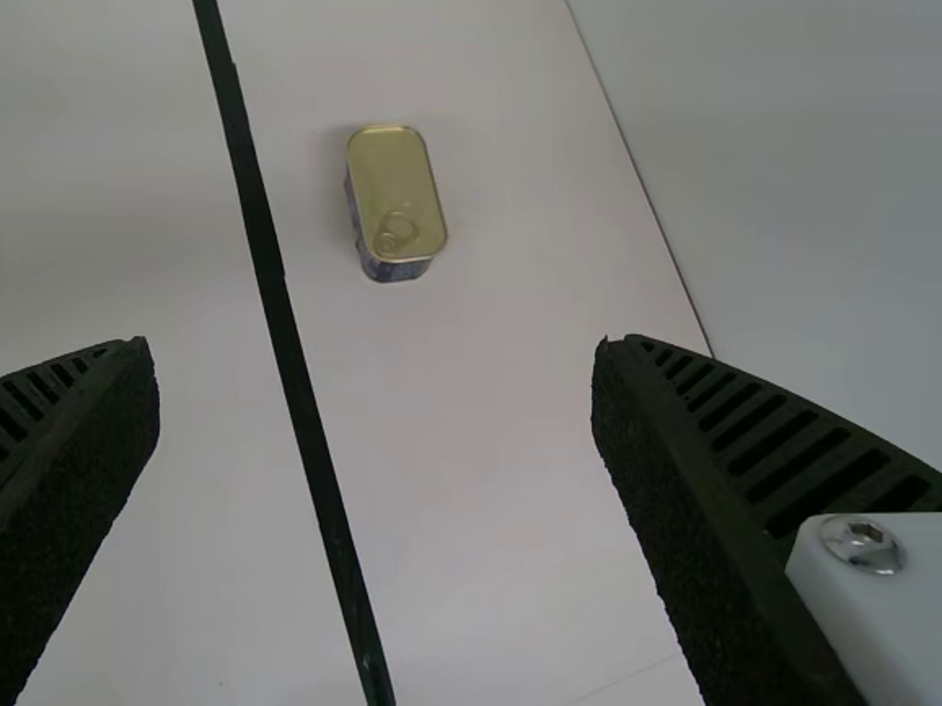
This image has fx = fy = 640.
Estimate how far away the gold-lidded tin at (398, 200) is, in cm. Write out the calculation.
True size ~ 5.9 cm
Opposite edges: (351, 209), (438, 194)
Size in pixels = sqrt((438 - 351)**2 + (209 - 194)**2) = 88 px
Depth = focal length * true size / size in pixels = 640 * 5.9 / 88 = 42.9 cm
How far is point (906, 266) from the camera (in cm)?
34.6
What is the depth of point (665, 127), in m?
0.50
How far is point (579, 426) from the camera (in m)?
0.45
